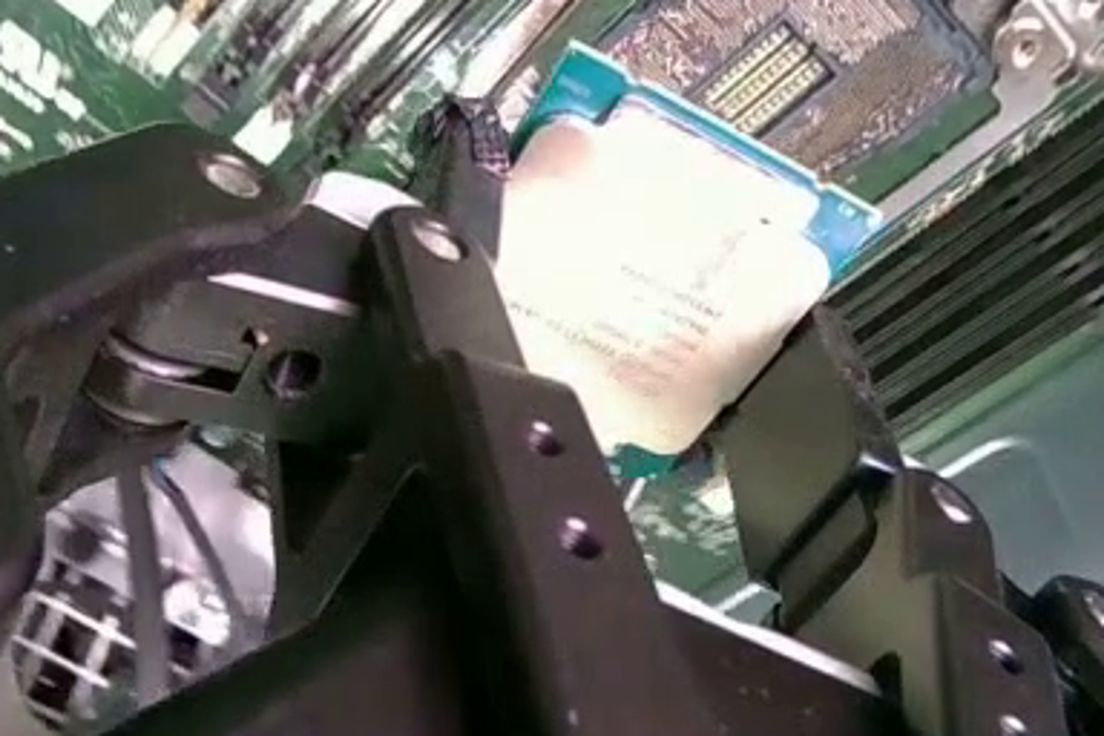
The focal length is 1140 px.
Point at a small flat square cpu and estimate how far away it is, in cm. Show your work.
Location: (679, 280)
Endpoints: (504, 197), (775, 355)
Size in pixels = sqrt((775 - 504)^2 + (355 - 197)^2) = 314 px
Actual size: about 4.2 cm
Depth = focal length * actual size / size in pixels = 1140 * 4.2 / 314 = 15.2 cm
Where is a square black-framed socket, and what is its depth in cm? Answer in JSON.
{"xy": [829, 33], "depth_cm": 18.8}
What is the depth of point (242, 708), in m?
0.066
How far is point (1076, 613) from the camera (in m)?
0.117
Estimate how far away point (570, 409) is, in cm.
9.5
